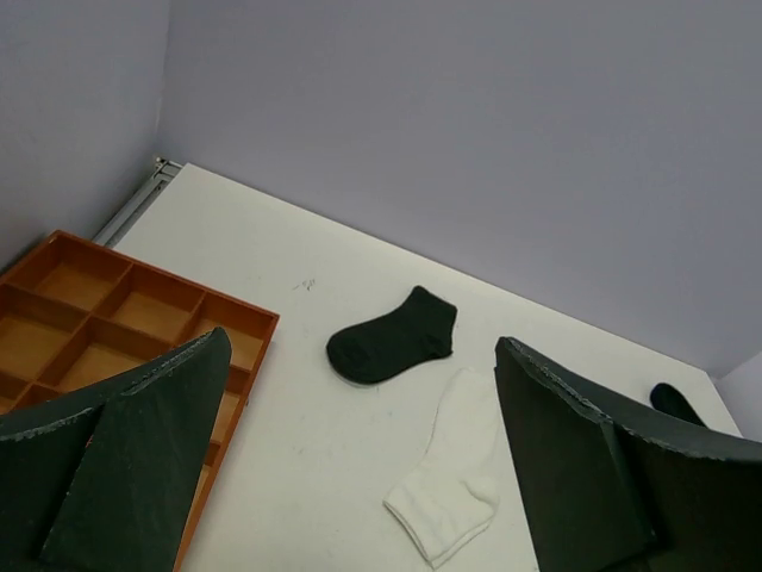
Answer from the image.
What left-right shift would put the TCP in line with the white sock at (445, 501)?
3.2 in right to line up with the white sock at (445, 501).

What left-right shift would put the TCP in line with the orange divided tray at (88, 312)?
11.0 in left to line up with the orange divided tray at (88, 312).

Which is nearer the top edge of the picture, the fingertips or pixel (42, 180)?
Pixel (42, 180) is closer to the top edge than the fingertips.

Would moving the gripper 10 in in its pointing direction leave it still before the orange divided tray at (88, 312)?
no

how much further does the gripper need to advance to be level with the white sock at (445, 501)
2.7 in.

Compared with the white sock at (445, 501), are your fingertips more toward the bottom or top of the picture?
The fingertips are closer to the top edge than the white sock at (445, 501).

